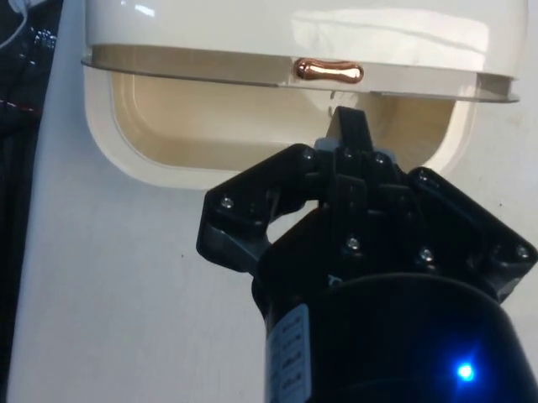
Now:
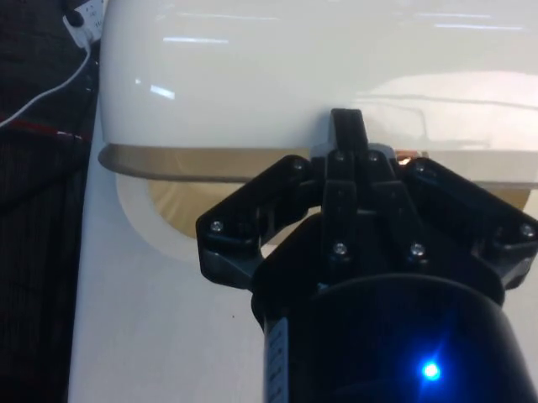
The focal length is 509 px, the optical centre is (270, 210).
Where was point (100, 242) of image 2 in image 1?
[52, 180]
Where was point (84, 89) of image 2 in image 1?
[18, 55]
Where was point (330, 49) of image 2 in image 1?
out of view
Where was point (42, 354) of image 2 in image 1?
out of view
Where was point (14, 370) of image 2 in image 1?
out of view
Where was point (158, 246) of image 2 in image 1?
[122, 165]
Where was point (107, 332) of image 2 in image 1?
[56, 270]
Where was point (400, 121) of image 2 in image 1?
[348, 35]
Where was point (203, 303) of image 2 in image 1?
[153, 242]
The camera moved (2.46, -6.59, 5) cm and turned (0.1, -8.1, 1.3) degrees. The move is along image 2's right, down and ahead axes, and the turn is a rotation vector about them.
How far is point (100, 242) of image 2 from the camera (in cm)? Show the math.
Match in image 1: (52, 180)
Lens distortion: small
With the camera's turn undone = (52, 180) rotated by (-0.1, 8.1, -1.3) degrees = (132, 186)
Disparity in y = 186 - 242 = -56 px
Pixels from centre = 186 - 210 = -24 px
Depth = (focal length × move down - pixels from centre × move ahead) / disparity = (509 × (-6.59) - (-24) × 5) / (-56) = (-3354.31 - (-120)) / (-56) = -3234.31 / (-56) = 57.8 cm
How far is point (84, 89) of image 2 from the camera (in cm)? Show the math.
Match in image 1: (18, 55)
Lens distortion: small
With the camera's turn undone = (18, 55) rotated by (-0.1, 8.1, -1.3) degrees = (99, 69)
Disparity in y = 69 - 89 = -20 px
Pixels from centre = 69 - 210 = -141 px
Depth = (focal length × move down - pixels from centre × move ahead) / disparity = (509 × (-6.59) - (-141) × 5) / (-20) = (-3354.31 - (-705)) / (-20) = -2649.31 / (-20) = 132.5 cm
